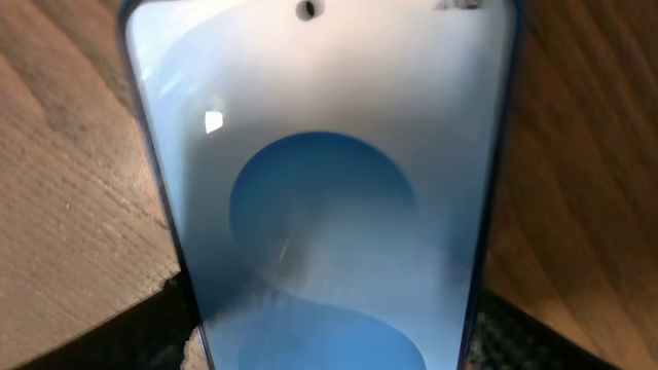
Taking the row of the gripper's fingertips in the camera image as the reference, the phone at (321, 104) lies above it.
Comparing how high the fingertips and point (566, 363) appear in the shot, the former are higher.
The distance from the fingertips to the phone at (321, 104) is 2.2 in.
